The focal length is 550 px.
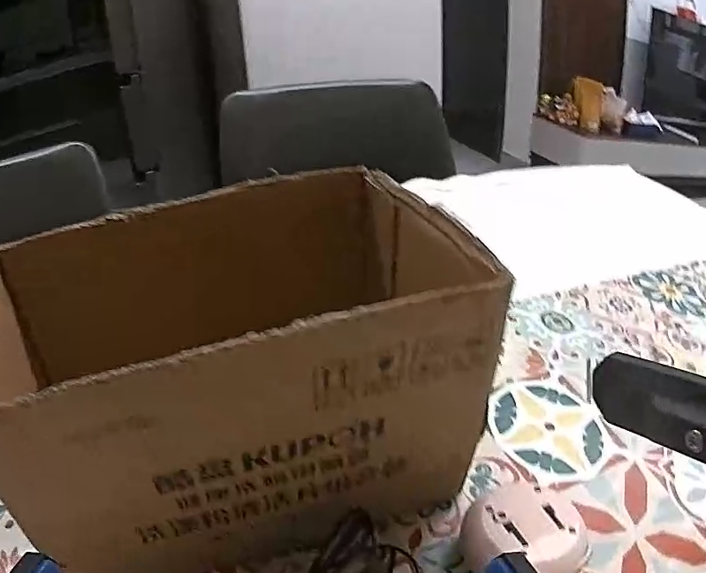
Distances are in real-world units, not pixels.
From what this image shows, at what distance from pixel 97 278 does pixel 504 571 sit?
0.891ft

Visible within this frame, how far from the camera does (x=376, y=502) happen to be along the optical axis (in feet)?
0.878

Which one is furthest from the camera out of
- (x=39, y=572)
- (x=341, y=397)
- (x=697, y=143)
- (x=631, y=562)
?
(x=697, y=143)

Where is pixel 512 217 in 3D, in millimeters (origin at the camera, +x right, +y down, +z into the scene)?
(196, -90, 648)

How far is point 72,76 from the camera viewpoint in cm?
267.6

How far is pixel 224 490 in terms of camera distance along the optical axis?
8.49 inches

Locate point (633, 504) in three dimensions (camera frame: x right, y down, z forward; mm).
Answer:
(185, 126, 295)

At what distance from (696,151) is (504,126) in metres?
1.193

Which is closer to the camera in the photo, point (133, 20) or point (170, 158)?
point (133, 20)

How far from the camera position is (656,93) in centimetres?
278.7

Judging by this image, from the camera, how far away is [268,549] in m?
0.254

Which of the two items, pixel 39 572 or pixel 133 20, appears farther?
pixel 133 20

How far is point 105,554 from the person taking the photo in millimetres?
208

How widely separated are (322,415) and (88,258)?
0.169m

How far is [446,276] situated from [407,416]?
80 millimetres

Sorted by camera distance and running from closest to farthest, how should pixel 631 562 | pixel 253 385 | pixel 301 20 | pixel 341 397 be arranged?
pixel 253 385
pixel 341 397
pixel 631 562
pixel 301 20

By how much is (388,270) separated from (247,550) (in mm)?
185

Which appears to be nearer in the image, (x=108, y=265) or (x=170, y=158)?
(x=108, y=265)

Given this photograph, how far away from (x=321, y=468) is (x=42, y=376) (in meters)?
0.189

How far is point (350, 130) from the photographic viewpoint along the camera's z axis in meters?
0.849

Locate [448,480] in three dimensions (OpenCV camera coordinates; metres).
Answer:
(0.055, 0.104, 0.283)

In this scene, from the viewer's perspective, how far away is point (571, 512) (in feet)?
0.831

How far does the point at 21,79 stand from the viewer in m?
2.442
